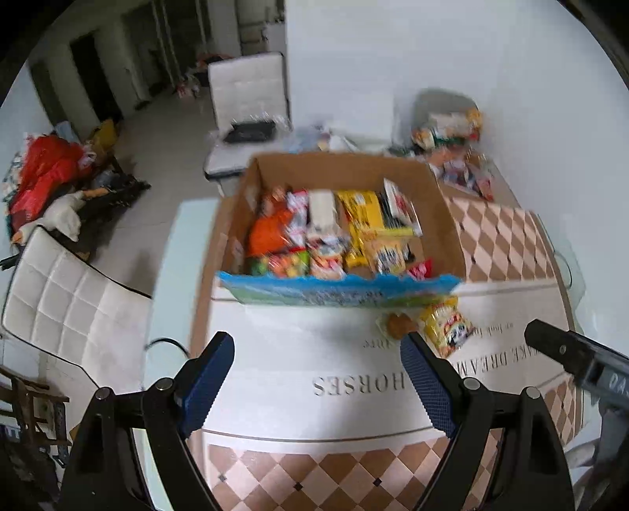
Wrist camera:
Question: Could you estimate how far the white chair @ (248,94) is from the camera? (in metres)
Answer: ~0.99 meters.

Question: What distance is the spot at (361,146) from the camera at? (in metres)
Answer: ~0.95 meters.

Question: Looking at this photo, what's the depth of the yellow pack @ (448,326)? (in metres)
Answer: ~0.34 meters.

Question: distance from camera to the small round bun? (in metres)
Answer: ~0.35 meters.

